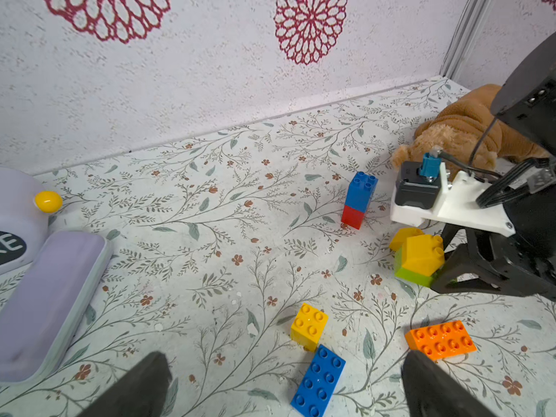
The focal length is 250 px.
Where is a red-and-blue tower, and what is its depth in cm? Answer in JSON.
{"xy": [358, 202], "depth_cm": 35.9}
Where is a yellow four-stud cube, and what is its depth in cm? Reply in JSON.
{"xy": [309, 325], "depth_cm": 27.0}
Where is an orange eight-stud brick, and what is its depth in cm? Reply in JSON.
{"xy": [440, 341], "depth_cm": 28.4}
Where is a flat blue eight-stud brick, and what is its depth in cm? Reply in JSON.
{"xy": [319, 384], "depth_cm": 25.5}
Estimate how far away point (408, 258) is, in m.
0.280
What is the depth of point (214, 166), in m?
0.485
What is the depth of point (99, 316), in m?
0.316
